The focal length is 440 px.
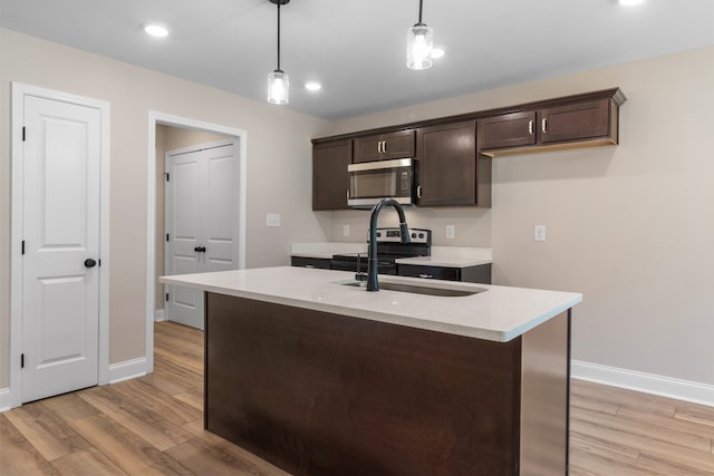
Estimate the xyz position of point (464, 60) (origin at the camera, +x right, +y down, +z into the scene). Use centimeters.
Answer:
(77, -127, 318)

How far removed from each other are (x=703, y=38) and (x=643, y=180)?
927mm

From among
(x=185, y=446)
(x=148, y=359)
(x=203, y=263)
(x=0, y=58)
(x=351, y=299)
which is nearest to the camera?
(x=351, y=299)

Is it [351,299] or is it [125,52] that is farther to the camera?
[125,52]

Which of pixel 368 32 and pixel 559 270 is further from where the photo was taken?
pixel 559 270

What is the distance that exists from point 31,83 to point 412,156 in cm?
284

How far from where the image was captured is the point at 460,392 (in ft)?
4.83

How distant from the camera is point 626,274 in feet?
10.5

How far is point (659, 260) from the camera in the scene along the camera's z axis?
121 inches

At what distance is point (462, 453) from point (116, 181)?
296cm

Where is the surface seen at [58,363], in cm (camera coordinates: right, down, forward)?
(-200, 84, 296)

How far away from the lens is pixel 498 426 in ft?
4.57

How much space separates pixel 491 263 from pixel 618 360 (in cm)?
118

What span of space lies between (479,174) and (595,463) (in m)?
2.21

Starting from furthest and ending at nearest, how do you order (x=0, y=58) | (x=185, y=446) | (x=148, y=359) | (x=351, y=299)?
(x=148, y=359)
(x=0, y=58)
(x=185, y=446)
(x=351, y=299)

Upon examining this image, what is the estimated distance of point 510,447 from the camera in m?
1.37

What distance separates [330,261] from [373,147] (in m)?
1.18

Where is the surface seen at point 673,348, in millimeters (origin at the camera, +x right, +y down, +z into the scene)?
(2173, 759, 3037)

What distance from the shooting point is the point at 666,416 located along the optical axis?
2699 millimetres

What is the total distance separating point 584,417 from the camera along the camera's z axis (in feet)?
8.73

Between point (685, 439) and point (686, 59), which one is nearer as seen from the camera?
point (685, 439)

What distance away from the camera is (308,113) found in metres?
4.69

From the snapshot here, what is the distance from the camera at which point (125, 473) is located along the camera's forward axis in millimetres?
2008
